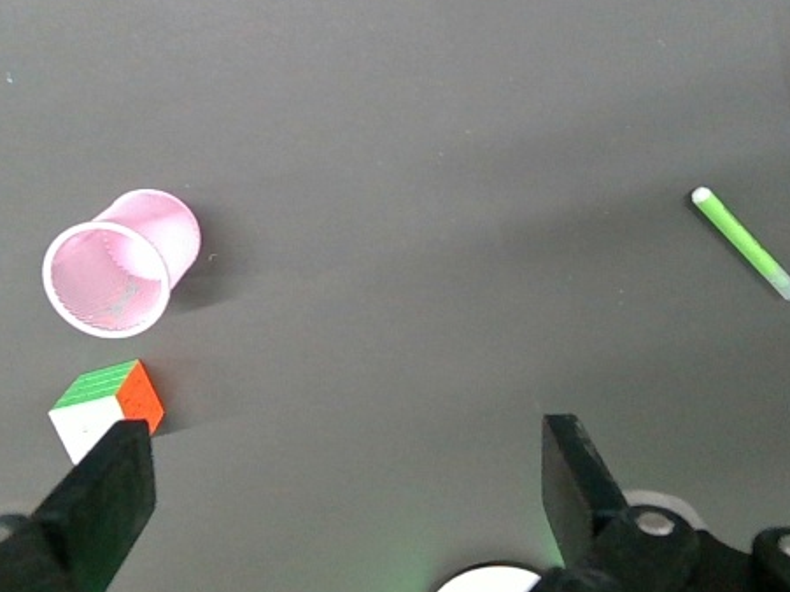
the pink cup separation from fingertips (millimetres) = 441
